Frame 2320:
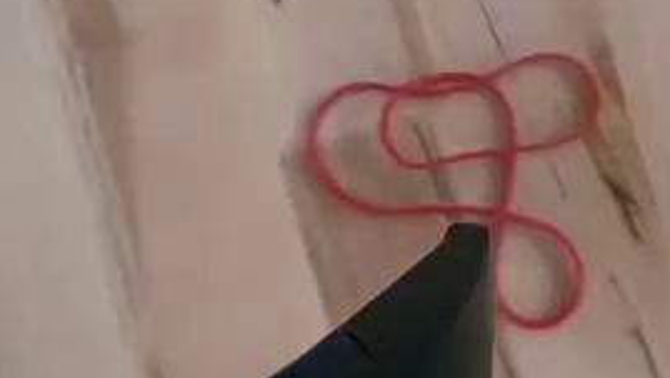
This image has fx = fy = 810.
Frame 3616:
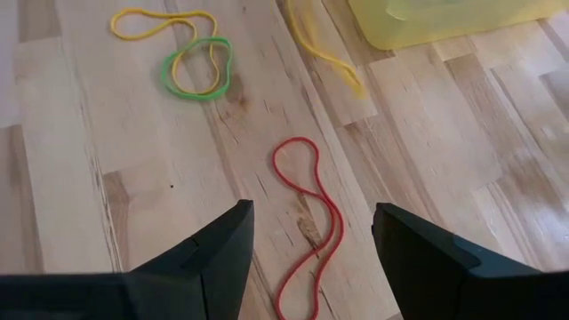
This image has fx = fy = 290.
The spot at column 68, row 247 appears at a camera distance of 183 mm.
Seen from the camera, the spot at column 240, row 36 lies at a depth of 250 mm.
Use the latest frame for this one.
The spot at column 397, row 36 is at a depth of 244 mm.
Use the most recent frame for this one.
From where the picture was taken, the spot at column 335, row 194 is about 216 mm away.
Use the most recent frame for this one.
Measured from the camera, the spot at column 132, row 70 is 228 mm away.
